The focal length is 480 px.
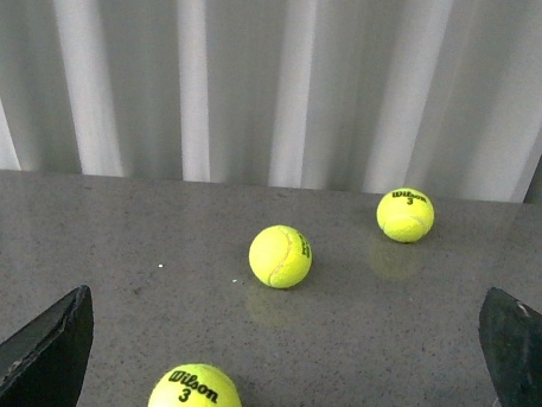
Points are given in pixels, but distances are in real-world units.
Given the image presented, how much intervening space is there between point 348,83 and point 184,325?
0.394 metres

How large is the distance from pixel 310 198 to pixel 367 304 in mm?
226

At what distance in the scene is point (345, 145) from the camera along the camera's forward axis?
27.93 inches

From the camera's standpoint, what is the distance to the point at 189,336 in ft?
1.463

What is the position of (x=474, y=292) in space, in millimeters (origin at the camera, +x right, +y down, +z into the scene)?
(229, 100, 546)

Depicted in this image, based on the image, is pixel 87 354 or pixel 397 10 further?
pixel 397 10

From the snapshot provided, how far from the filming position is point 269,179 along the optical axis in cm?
73.1

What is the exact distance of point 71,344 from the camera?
0.281ft

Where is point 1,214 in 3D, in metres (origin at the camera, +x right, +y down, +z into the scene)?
(-0.352, 0.014, 0.595)

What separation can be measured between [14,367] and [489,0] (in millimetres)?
680

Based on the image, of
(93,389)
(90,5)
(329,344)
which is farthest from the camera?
(90,5)

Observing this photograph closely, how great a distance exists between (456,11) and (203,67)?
320 mm

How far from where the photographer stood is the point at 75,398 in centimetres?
8.9

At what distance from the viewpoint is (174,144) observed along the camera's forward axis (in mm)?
702

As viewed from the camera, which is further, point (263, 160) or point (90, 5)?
point (263, 160)

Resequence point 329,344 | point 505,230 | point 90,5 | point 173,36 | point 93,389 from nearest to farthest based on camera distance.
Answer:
point 93,389, point 329,344, point 90,5, point 173,36, point 505,230

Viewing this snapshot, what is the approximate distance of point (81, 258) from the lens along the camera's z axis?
53.3 cm

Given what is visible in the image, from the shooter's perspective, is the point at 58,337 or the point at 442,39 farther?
the point at 442,39

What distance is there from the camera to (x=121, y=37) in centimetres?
61.0

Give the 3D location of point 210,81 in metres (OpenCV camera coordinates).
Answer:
(-0.081, -0.162, 0.626)

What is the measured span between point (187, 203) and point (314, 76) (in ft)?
0.796

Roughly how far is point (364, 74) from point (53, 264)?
0.465 m

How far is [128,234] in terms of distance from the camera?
58.1 cm
